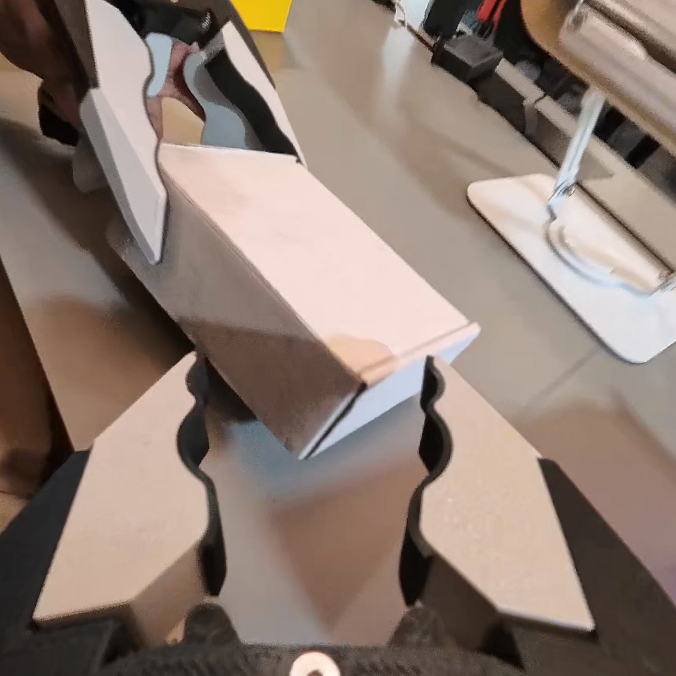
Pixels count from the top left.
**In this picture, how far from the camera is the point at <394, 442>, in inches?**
9.1 inches

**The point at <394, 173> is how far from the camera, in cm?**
41.6 centimetres

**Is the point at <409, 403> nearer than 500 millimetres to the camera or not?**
yes

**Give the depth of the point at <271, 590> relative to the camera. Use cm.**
16.4 centimetres

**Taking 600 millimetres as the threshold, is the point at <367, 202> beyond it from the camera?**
no

